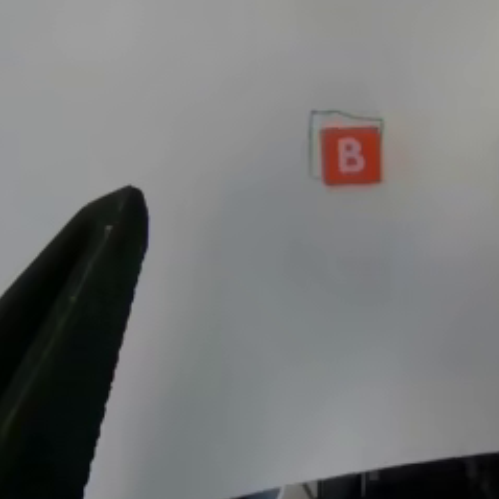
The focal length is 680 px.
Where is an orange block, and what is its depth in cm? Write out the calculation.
Pixel: (351, 145)
Edges: (323, 157), (381, 154)
Size in the image = √((381 - 323)² + (157 - 154)²) = 58 px
Real size ≈ 3.1 cm
Distance from the camera = focal length · real size / size in the image = 680 · 3.1 / 58 = 36.3 cm
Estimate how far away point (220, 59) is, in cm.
35.1
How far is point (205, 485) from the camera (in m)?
0.398
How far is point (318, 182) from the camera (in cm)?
37.1
